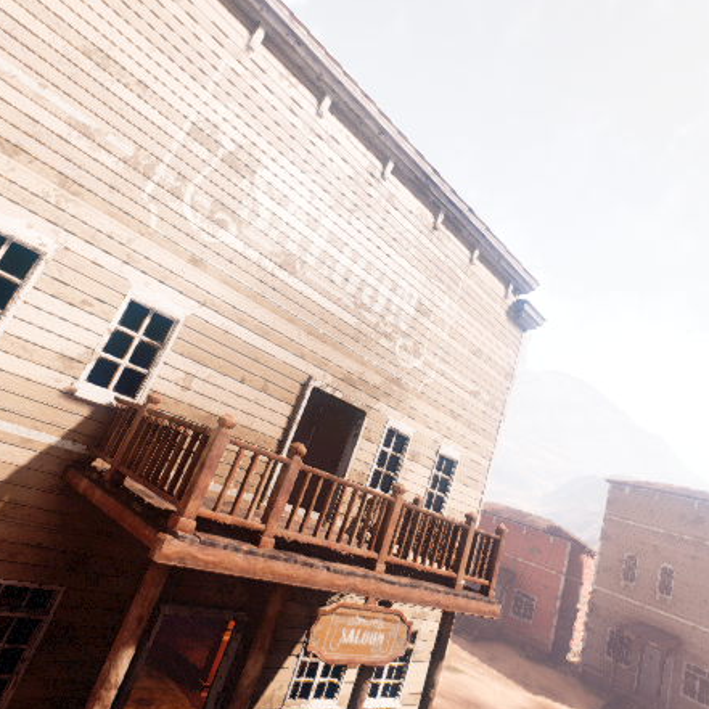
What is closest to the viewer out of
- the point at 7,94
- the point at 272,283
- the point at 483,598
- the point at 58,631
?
the point at 7,94

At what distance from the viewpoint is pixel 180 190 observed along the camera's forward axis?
804cm

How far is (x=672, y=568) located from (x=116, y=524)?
30234 millimetres

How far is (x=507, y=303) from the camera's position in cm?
1447

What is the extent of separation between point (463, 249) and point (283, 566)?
30.8ft

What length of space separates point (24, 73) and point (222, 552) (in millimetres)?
6422

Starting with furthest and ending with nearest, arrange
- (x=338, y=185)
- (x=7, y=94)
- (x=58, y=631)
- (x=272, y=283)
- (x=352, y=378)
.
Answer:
(x=352, y=378) > (x=338, y=185) > (x=272, y=283) > (x=58, y=631) > (x=7, y=94)

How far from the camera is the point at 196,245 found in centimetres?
832

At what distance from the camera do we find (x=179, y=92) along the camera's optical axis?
7.87 meters

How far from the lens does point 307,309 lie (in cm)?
984

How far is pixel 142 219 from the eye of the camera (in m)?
7.72

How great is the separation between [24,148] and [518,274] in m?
11.9

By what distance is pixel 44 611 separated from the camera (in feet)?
24.7

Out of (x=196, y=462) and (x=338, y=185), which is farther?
(x=338, y=185)

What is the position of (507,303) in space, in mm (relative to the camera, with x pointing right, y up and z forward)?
(4435, 1538, 14474)

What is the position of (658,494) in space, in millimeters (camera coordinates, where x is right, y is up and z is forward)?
(17782, -7983, 30006)

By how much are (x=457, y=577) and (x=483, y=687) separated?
18541mm

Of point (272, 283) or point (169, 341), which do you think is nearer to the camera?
point (169, 341)

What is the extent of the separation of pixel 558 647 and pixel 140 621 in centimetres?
3482

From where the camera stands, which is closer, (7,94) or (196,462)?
(196,462)

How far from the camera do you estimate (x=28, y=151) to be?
671 cm

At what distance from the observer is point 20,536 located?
23.6 ft

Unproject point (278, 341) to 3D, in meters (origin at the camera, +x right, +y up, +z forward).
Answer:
(-1.34, 0.29, 9.48)
